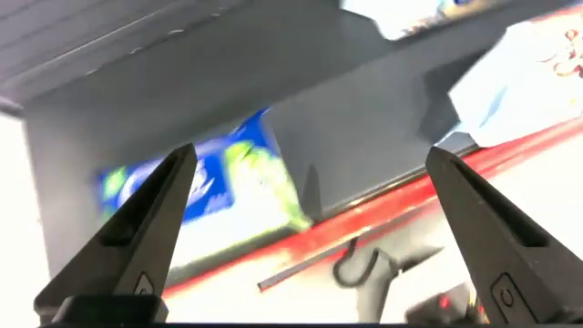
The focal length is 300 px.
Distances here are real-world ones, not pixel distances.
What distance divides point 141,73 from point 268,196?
26.2 centimetres

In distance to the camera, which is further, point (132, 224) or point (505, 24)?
point (505, 24)

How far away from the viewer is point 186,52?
394 millimetres

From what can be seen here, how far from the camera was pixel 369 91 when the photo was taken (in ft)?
1.132

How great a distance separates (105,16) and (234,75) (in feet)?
0.525

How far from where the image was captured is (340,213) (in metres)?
0.312

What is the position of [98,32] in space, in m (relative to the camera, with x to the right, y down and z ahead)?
(-0.230, -0.164, 0.363)

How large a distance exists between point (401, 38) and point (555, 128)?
190 mm

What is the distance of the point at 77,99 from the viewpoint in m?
0.400

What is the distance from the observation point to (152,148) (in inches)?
14.20

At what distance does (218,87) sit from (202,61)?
0.150 ft

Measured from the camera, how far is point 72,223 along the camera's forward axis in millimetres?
348

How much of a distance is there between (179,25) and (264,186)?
0.860 ft

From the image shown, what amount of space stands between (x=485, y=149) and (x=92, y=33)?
1.534ft

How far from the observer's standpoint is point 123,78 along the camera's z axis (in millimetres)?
398

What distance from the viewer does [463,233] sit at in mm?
99

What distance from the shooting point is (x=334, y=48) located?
0.366 meters

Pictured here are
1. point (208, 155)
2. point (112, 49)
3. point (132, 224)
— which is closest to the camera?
point (132, 224)

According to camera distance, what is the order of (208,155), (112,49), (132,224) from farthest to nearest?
(112,49), (208,155), (132,224)

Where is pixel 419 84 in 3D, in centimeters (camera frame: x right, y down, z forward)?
(14.8, -9.5, 34.1)

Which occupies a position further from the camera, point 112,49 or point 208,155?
point 112,49

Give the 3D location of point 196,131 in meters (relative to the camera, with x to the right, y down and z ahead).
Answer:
(-0.111, -0.043, 0.358)

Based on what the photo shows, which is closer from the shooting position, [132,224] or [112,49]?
[132,224]
